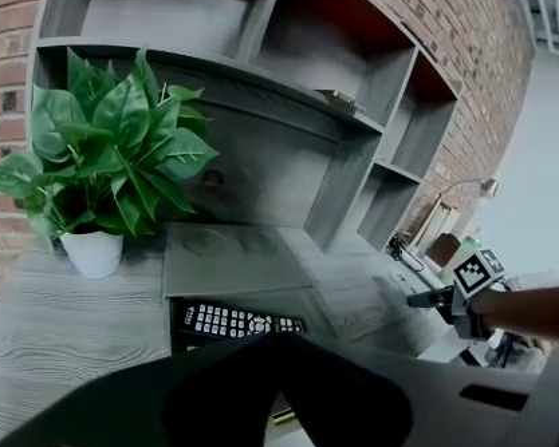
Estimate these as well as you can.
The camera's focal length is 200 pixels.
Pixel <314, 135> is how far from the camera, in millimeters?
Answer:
About 487 millimeters
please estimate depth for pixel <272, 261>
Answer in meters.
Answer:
About 0.364 meters
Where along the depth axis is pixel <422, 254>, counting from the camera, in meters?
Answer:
About 0.734 meters
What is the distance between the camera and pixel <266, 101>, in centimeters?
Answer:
About 38.7 centimeters
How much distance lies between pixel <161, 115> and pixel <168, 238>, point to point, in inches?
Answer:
About 8.4 inches
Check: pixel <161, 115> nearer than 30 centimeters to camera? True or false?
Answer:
True
